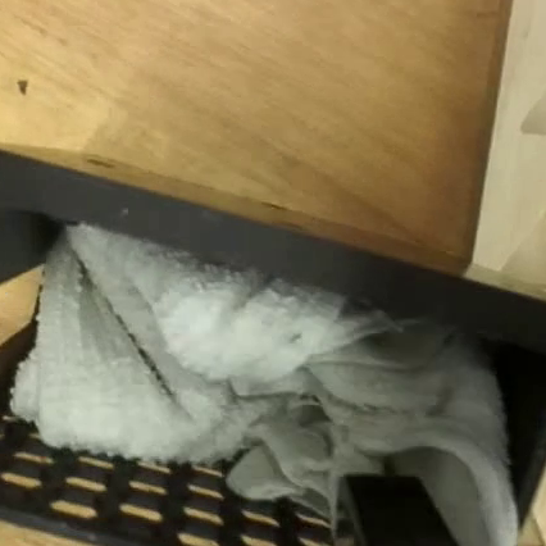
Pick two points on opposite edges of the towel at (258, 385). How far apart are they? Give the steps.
Real size ≈ 12.2 cm
Endpoints: (38, 326), (505, 452)
Size in the image = sqrt((505 - 38)^2 + (452 - 326)^2) = 484 px
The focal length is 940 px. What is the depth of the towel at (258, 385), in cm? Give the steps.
Distance = focal length * real size / size in the image = 940 * 12.2 / 484 = 23.7 cm
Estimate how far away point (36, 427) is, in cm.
25.0
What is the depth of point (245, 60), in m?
0.307
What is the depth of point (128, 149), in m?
0.315
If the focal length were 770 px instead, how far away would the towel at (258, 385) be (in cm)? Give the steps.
Distance = focal length * real size / size in the image = 770 * 12.2 / 484 = 19.4 cm
